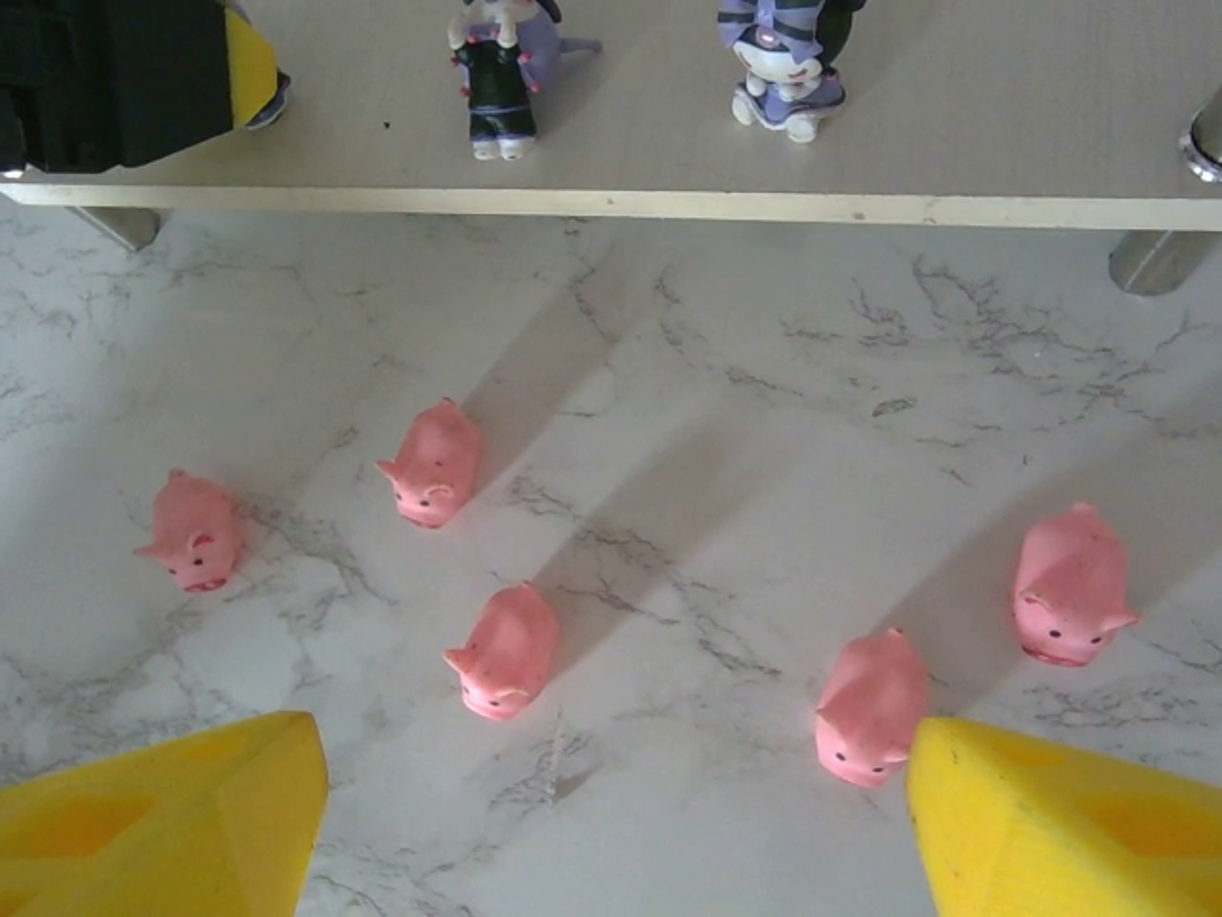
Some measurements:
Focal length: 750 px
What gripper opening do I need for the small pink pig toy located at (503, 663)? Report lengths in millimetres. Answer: roughly 44 millimetres
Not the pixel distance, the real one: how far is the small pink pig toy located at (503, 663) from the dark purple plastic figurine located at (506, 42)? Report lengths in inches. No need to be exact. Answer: roughly 8 inches
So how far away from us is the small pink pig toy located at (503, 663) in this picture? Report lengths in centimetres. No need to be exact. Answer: roughly 26 centimetres
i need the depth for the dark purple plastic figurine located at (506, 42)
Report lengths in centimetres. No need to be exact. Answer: roughly 24 centimetres
